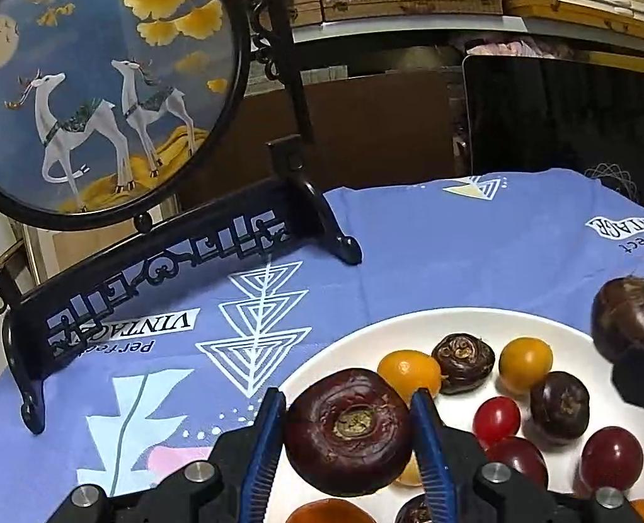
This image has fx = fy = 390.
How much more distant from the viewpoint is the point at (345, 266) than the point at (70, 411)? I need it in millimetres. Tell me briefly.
My estimate is 132 millimeters.
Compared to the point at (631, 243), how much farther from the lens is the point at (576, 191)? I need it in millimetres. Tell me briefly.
Around 139 millimeters, I think.
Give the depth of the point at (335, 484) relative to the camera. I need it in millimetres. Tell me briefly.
Approximately 97 millimeters.
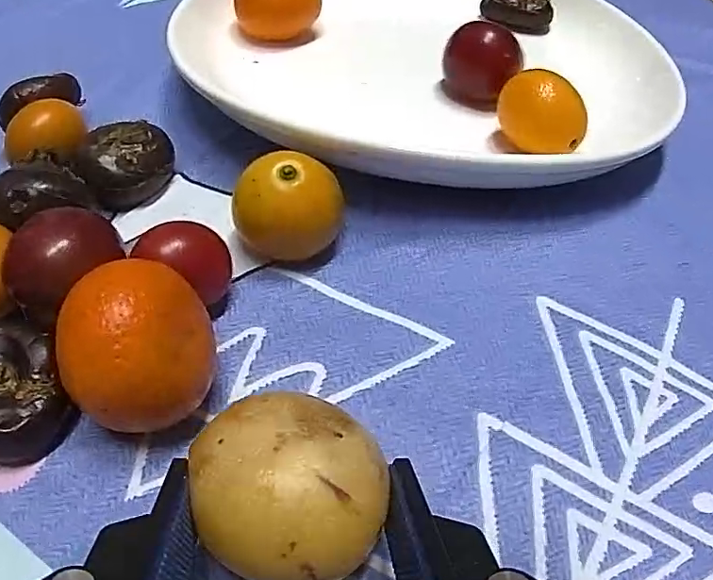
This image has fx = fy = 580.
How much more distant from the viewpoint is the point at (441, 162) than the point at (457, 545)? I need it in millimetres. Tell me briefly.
My estimate is 97 millimeters.
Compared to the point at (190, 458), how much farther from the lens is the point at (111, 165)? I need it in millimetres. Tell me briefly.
Around 88 millimeters, I think.
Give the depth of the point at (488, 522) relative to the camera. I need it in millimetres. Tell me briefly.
Approximately 137 millimeters.
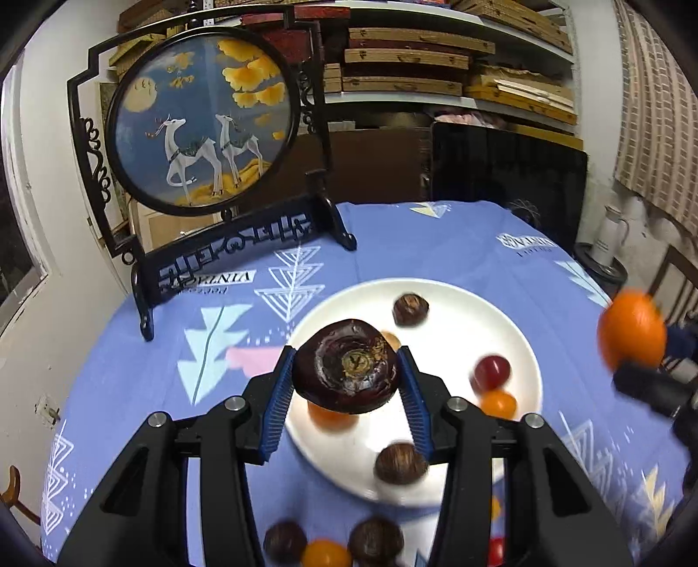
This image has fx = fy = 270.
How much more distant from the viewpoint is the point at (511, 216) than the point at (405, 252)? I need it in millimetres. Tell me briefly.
My estimate is 99 millimeters.
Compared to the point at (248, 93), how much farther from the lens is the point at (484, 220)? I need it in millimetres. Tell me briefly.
Around 224 millimeters, I think.
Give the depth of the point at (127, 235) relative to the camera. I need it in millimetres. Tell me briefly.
Approximately 1076 millimeters.
